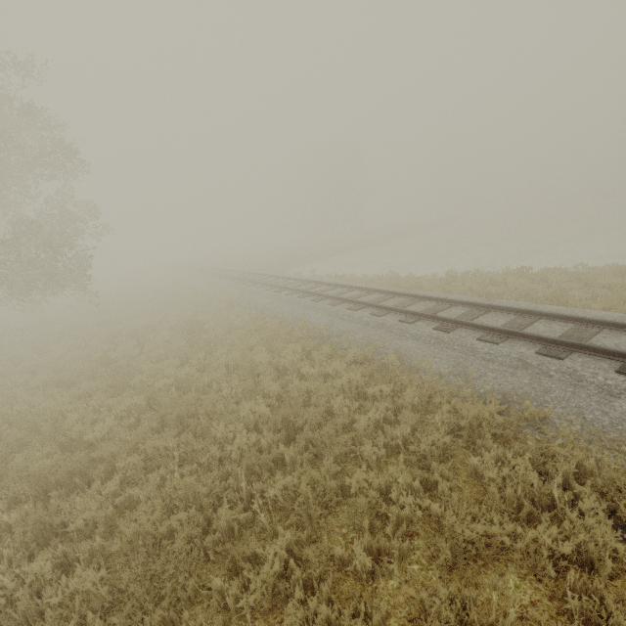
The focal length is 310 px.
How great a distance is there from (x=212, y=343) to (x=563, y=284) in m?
13.0

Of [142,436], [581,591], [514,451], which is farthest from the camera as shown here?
[142,436]

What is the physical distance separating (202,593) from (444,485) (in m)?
3.25

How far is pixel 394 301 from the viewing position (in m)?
11.5

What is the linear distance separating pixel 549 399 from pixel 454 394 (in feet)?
4.92

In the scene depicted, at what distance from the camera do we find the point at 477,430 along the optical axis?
514cm

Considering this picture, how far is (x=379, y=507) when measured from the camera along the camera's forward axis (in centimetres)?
397

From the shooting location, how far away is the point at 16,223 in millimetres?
15102

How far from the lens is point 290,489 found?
175 inches

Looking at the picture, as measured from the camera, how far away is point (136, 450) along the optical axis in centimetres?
583

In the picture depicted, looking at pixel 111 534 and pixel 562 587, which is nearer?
pixel 562 587

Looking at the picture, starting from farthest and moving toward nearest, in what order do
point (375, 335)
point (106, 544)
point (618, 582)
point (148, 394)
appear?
point (375, 335), point (148, 394), point (106, 544), point (618, 582)

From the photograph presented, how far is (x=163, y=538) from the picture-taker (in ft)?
14.3

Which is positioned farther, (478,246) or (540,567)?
(478,246)

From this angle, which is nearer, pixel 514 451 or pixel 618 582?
pixel 618 582

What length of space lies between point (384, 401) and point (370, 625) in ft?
11.5

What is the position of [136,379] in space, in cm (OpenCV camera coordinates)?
(-477, 178, 846)

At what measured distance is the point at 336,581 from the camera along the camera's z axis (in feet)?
11.8

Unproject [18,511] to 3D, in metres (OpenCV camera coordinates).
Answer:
(-4.57, 3.07, 4.85)
